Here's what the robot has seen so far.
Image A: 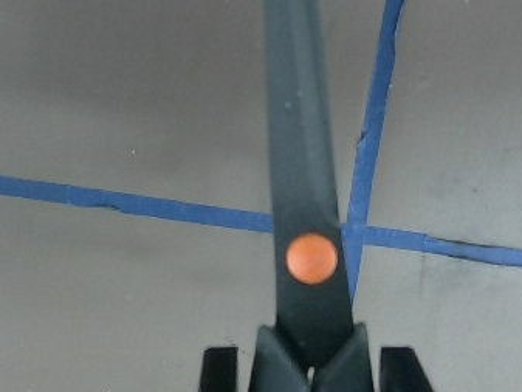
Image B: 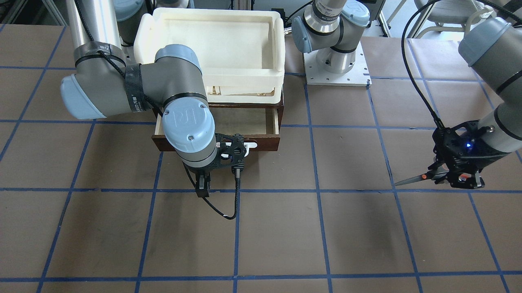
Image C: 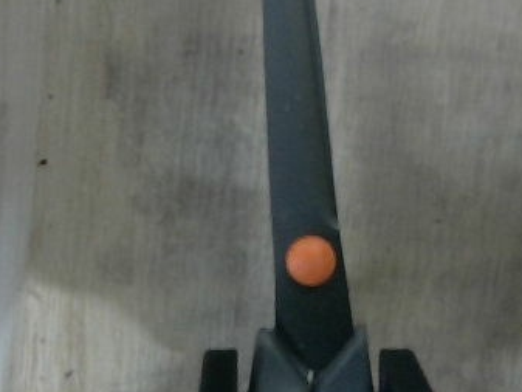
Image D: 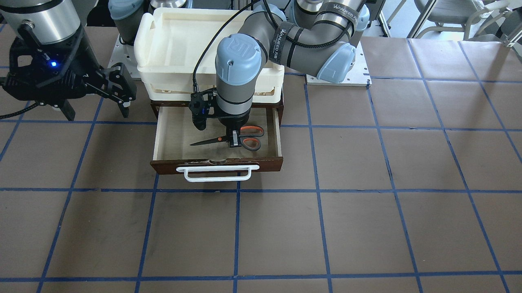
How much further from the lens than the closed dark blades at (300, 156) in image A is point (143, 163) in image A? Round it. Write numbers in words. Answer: twenty-one centimetres
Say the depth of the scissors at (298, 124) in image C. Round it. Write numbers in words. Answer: fourteen centimetres
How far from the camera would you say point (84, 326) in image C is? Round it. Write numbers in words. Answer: sixteen centimetres
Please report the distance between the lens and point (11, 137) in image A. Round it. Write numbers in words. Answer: thirty-five centimetres
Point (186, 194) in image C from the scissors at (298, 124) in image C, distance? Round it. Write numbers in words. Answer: three centimetres
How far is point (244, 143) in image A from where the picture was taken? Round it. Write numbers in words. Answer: thirty-six centimetres
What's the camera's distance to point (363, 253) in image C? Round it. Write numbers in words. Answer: sixteen centimetres
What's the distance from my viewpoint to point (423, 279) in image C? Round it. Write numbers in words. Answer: sixteen centimetres
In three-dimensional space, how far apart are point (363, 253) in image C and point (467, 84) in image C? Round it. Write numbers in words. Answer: four centimetres
